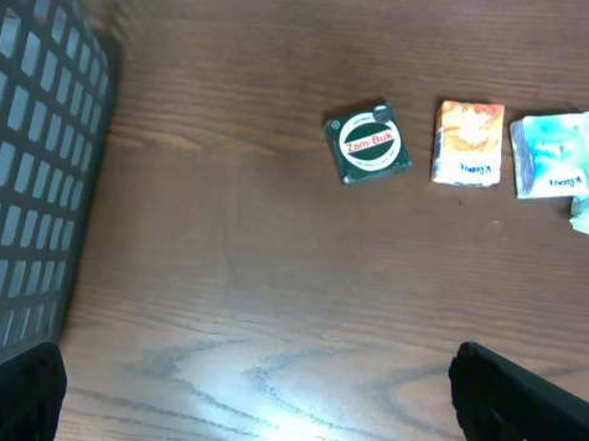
1. Width of the packet seen at (466, 162) please. Report lengths in centimetres. Reply in plain English.
The packet seen at (466, 162): about 6 centimetres.
2. Tell me how far into the scene the packet seen at (466, 162) sits, measured from the camera. Report lengths in centimetres. Reply in plain English.
Approximately 36 centimetres.
